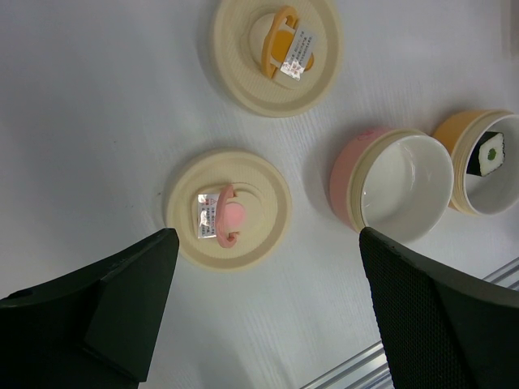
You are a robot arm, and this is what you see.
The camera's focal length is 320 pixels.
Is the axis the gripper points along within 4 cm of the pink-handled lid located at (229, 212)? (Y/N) N
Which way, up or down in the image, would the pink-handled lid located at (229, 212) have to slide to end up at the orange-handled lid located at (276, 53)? up
